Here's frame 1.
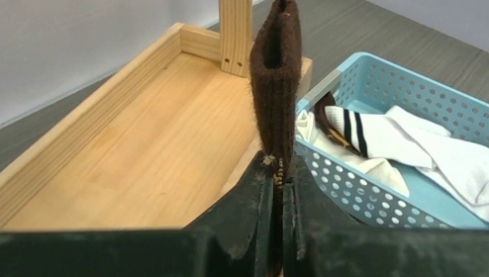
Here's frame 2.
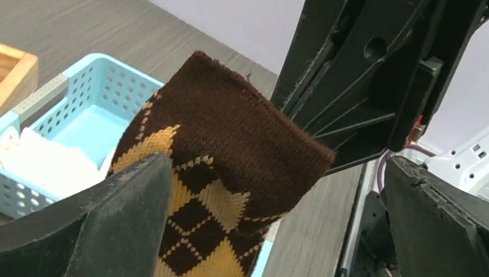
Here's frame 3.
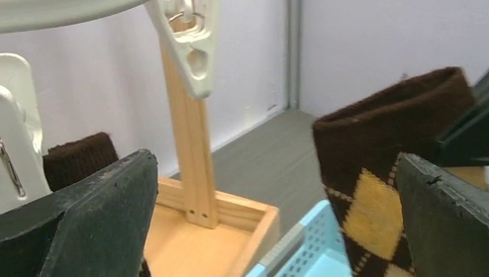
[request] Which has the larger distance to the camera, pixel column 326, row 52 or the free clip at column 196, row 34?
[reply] Pixel column 326, row 52 is the more distant one.
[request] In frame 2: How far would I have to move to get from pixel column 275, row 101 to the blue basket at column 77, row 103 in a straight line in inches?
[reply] Looks like 17.5 inches.
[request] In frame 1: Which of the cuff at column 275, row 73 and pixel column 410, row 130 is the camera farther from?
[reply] Looks like pixel column 410, row 130.
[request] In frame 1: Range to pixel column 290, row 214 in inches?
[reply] Approximately 3.6 inches.
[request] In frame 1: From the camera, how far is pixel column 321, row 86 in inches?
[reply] Looks like 21.2 inches.
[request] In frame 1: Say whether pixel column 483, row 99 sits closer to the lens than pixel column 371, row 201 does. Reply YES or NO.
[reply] NO
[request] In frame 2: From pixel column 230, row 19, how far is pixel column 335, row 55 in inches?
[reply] Estimated: 26.5 inches.
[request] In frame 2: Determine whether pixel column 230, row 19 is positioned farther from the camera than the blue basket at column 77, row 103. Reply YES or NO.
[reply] YES
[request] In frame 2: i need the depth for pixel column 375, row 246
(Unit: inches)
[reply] Roughly 22.5 inches.
